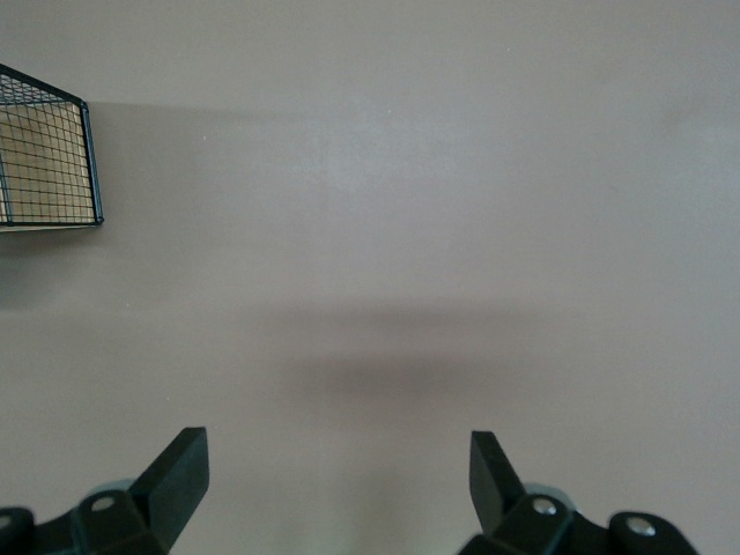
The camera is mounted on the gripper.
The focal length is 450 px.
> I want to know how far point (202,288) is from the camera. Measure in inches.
The camera is 23.4 in from point (202,288).
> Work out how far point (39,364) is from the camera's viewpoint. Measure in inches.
Roughly 24.0 in from the viewpoint.
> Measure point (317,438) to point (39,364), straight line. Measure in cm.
Looks like 39.6 cm.
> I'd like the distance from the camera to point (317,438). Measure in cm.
I'd estimate 62.0 cm.
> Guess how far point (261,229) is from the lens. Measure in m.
Around 0.582 m.
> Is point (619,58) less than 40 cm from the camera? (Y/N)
N.
